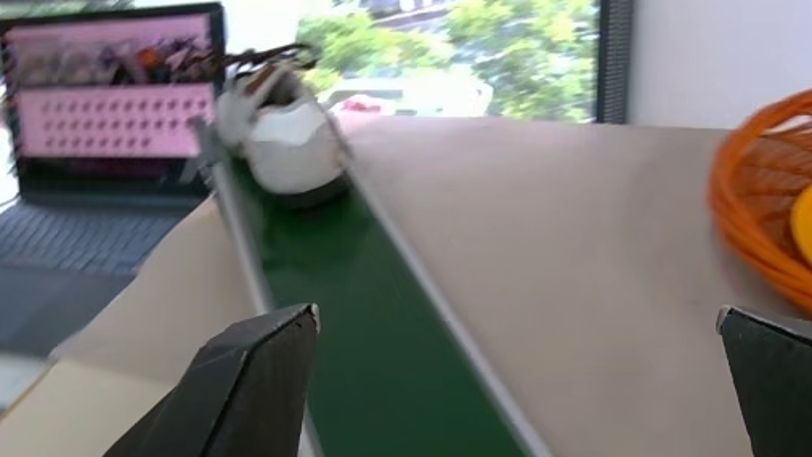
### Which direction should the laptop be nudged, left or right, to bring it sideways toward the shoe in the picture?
right

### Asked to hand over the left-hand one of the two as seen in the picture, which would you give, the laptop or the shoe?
the laptop

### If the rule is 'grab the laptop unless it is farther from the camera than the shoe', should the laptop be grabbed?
no

